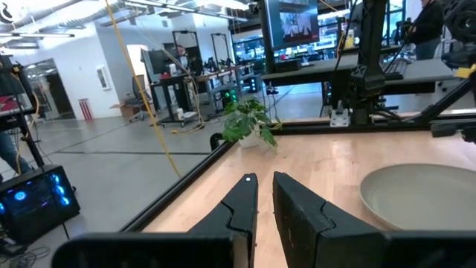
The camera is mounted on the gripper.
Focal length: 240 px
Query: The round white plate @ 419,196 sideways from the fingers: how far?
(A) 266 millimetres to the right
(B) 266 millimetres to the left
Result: (A)
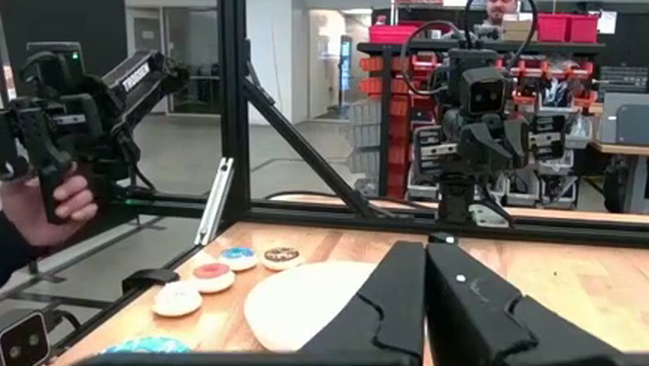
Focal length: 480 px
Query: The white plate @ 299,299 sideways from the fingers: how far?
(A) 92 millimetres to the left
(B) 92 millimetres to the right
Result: (A)
